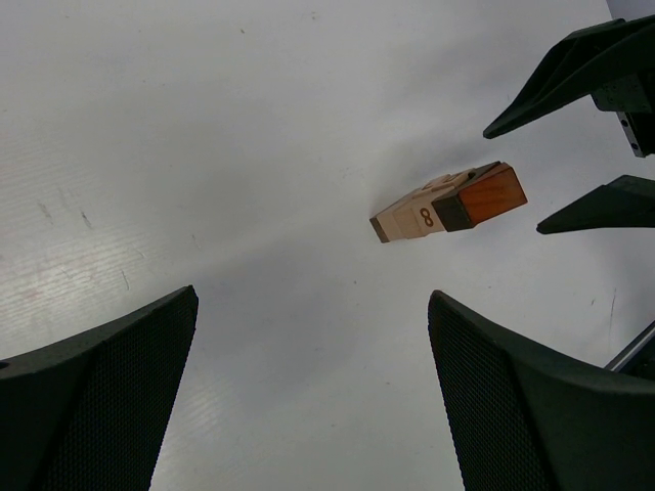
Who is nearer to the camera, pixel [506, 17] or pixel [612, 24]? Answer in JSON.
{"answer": "pixel [612, 24]"}
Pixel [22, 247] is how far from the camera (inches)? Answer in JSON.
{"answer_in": 11.9}
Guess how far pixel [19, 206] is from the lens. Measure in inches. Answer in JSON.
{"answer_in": 11.9}
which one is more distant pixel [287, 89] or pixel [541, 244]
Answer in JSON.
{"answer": "pixel [541, 244]"}
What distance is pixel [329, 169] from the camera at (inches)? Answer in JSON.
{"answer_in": 16.2}
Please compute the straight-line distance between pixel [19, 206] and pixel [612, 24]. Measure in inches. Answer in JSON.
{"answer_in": 16.5}
